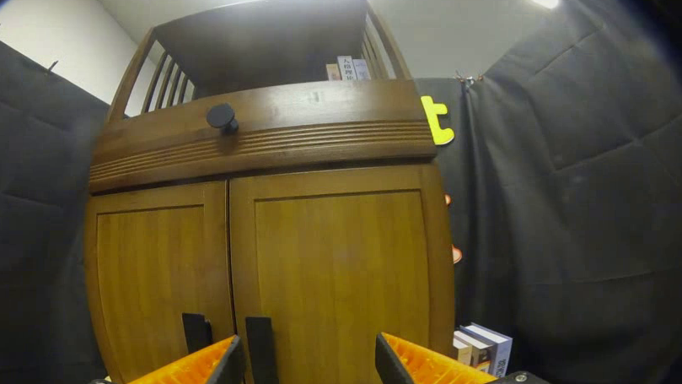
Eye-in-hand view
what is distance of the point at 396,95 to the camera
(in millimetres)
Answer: 373 millimetres
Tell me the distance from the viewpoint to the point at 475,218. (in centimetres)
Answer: 104.2 centimetres
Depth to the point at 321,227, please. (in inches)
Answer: 12.9 inches
